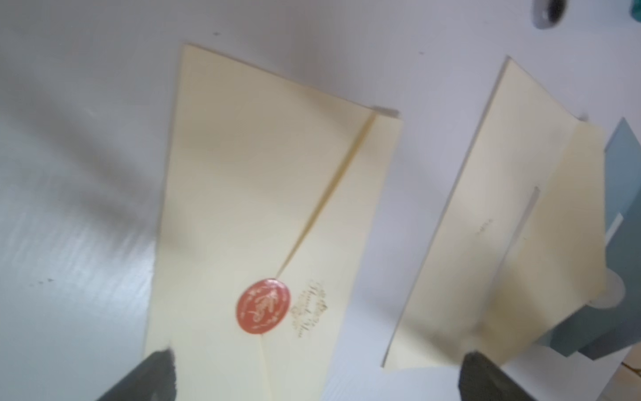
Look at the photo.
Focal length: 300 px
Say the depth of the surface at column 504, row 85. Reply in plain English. Roughly 189 millimetres from the viewpoint.
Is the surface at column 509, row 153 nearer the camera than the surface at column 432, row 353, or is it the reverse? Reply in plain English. It's the surface at column 509, row 153.
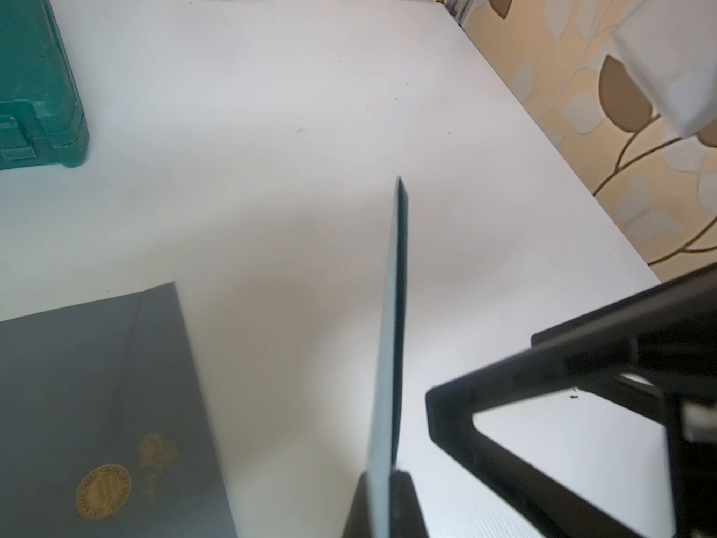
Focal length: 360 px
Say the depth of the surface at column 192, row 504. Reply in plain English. Roughly 212 millimetres from the viewpoint.
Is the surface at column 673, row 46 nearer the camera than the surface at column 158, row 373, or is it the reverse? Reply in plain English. It's the surface at column 673, row 46.
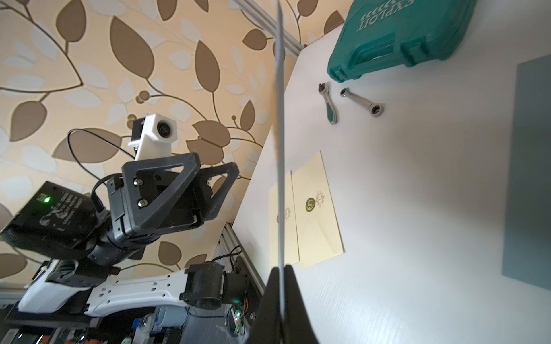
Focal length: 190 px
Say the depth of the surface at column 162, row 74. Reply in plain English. Roughly 615 millimetres from the viewpoint.
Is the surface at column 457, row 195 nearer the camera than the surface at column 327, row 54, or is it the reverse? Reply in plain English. It's the surface at column 457, row 195.
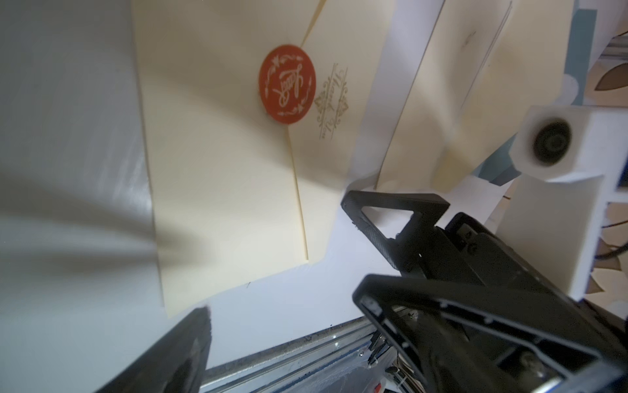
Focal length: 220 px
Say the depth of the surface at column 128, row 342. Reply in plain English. Roughly 115 millimetres from the viewpoint.
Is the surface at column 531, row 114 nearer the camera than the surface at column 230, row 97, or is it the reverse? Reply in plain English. It's the surface at column 230, row 97.
